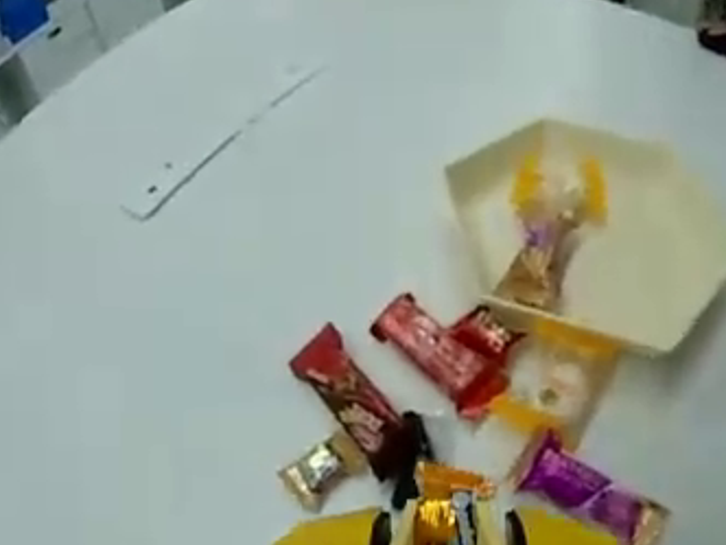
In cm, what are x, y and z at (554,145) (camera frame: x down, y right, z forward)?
(-11.0, 15.7, 35.5)

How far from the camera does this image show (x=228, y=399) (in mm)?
273

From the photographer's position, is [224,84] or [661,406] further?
[224,84]

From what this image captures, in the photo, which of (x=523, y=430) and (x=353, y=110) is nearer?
(x=523, y=430)

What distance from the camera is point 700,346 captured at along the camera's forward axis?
23.9 centimetres

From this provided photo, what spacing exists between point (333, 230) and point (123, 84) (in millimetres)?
550

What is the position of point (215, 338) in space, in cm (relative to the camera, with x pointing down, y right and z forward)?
(4.3, -10.2, 30.4)

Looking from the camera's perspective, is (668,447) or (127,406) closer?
(668,447)

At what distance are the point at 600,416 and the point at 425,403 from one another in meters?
0.102

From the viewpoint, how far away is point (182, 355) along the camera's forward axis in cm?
29.9

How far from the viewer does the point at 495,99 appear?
17.07 inches

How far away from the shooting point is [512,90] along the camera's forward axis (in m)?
0.443

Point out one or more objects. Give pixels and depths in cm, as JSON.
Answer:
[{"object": "purple packet", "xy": [589, 493], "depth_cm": 18.8}, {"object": "tabletop", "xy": [57, 344], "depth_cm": 32.6}, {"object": "small orange-wrapped candy", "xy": [451, 524], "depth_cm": 11.3}, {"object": "red bars", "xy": [440, 349], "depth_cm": 25.6}]

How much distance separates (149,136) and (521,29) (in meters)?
0.497

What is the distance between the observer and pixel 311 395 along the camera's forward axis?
10.52 inches

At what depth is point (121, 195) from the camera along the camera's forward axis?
43.1cm

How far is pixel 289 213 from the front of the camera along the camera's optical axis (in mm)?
366

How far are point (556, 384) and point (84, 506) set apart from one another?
0.309m
